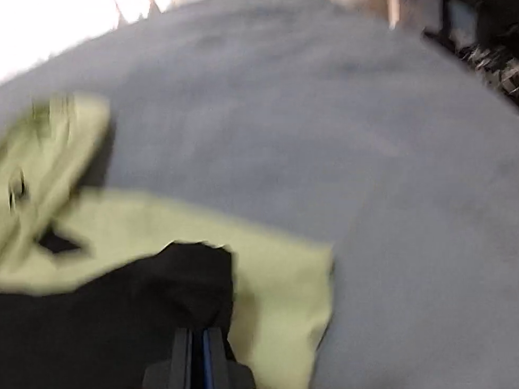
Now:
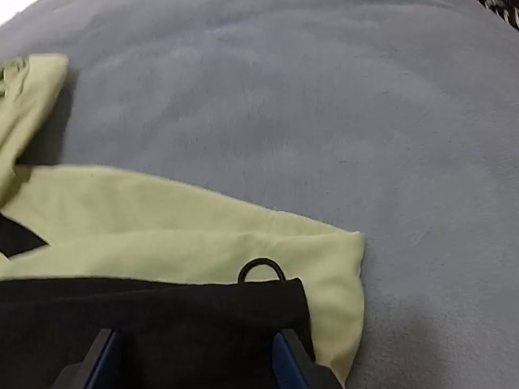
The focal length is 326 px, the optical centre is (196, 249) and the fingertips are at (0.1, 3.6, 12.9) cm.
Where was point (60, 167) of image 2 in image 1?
[106, 191]
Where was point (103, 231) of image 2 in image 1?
[140, 241]
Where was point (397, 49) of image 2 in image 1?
[381, 114]
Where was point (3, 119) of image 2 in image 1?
[54, 148]
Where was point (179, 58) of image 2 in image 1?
[205, 114]
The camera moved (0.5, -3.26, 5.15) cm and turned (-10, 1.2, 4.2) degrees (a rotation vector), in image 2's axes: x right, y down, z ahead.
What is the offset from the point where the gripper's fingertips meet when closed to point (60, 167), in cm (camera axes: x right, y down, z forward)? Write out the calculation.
In image 1: (106, 191)
Lens distortion: too large to triangulate
Estimated depth ~ 20.9 cm
Right of the camera ~ -9.6 cm
Down from the camera ~ -5.8 cm
Offset = (right, down, depth) - fingertips = (-9.6, -5.8, 20.9) - (0.1, 3.6, 12.9) = (-9.7, -9.4, 8.0) cm
Is that point where the fingertips would close? no
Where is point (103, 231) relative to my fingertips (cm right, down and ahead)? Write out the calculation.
In image 1: (140, 241)
Lens distortion: small
With the camera's turn undone = (140, 241) rotated by (10, -1.2, -4.2) degrees = (129, 188)
Disparity in y = 188 - 231 = -43 px
Pixels from centre = 188 - 249 = -61 px
Depth = (focal length * move down - pixels from centre * move ahead) / disparity = (326 * (-3.26) - (-61) * 5.15) / (-43) = (-1062.76 - (-314.15)) / (-43) = -748.61 / (-43) = 17.4 cm
Right of the camera ~ -5.1 cm
Down from the camera ~ -1.0 cm
Offset = (right, down, depth) - fingertips = (-5.1, -1.0, 17.4) - (0.1, 3.6, 12.9) = (-5.2, -4.6, 4.5) cm
Is that point where the fingertips would close? no
